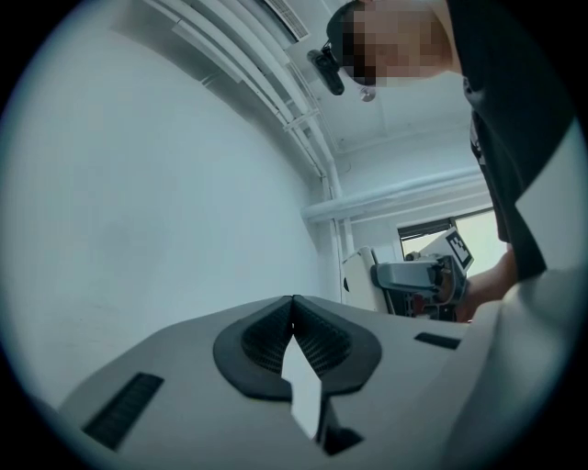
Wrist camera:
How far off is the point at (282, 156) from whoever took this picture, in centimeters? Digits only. 142
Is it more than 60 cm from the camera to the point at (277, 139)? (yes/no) yes
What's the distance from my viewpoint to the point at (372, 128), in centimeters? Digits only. 154
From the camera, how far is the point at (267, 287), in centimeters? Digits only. 95
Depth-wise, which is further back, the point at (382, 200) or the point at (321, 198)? point at (321, 198)
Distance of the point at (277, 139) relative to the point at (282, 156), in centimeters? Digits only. 23
